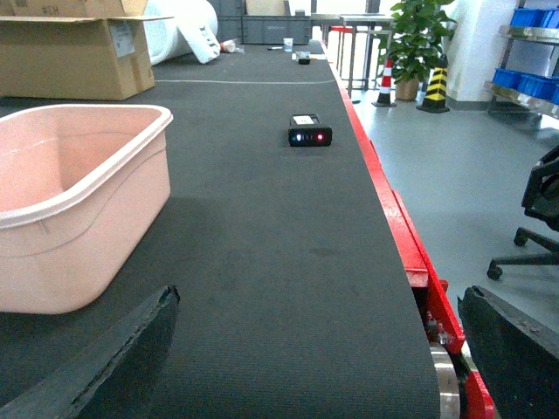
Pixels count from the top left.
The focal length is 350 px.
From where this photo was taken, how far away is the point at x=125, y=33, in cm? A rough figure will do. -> 119 centimetres
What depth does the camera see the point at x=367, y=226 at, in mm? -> 524 millimetres
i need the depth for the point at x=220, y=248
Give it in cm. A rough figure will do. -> 48 centimetres
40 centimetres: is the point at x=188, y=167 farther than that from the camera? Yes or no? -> Yes
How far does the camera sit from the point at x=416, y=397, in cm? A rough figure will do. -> 31 centimetres
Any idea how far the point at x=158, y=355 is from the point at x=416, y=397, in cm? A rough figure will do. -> 29 centimetres
